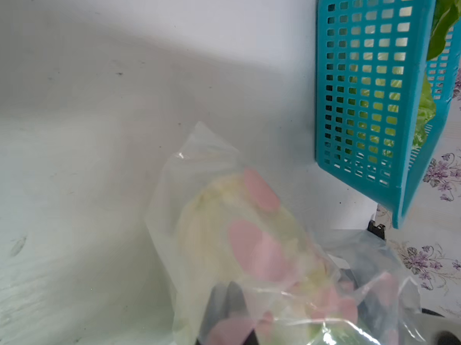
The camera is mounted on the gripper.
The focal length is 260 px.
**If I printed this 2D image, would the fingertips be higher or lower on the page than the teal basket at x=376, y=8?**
lower

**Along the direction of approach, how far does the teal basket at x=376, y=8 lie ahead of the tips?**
18.6 centimeters

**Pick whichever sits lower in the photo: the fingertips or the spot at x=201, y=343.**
the spot at x=201, y=343

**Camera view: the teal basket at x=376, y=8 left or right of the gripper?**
right

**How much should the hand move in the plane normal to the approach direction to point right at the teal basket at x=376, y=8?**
right: 12.8 centimeters, up: 9.1 centimeters

